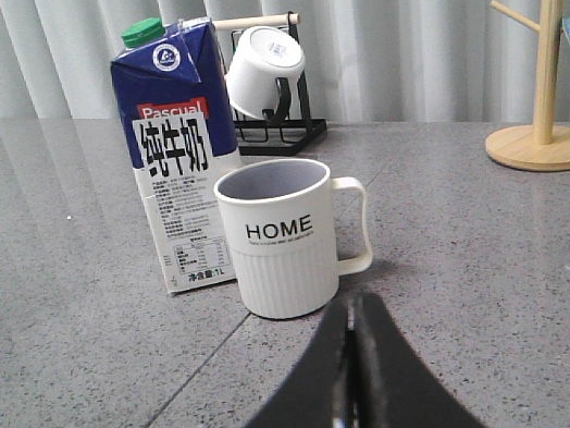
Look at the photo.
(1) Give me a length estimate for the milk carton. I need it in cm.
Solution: ~21 cm.
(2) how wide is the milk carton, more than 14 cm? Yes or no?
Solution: No.
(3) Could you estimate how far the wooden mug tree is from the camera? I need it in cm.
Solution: ~63 cm.
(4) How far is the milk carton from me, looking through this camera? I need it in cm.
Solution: ~38 cm.
